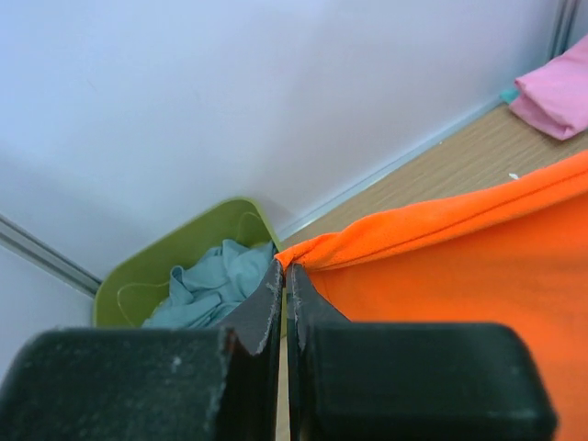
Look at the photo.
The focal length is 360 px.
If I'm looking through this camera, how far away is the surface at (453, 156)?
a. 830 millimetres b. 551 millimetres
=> a
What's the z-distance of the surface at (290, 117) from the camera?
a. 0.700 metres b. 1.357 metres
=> a
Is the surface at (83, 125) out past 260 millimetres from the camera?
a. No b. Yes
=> b
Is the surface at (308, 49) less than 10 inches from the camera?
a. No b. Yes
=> a
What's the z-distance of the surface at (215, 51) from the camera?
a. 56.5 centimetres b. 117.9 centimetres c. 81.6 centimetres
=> a
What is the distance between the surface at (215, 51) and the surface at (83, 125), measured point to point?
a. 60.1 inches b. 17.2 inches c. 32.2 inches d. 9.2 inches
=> d
